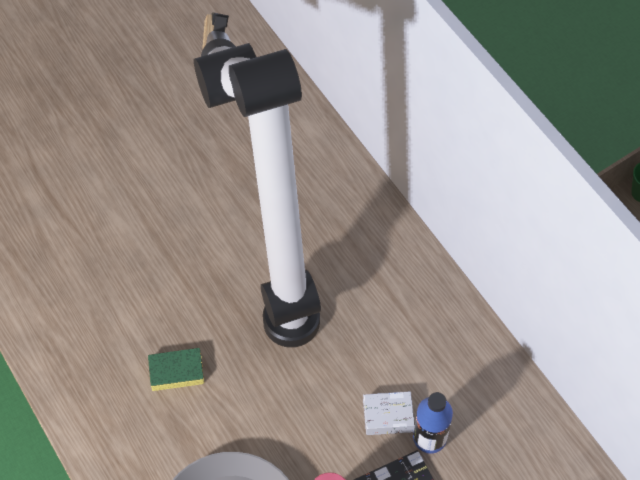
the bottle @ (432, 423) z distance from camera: 206 centimetres
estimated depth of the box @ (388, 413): 217 centimetres
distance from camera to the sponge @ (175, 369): 221 centimetres
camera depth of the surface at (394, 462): 214 centimetres
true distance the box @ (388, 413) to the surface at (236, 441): 27 centimetres
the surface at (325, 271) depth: 235 centimetres
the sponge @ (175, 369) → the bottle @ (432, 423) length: 47 centimetres
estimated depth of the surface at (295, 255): 208 centimetres
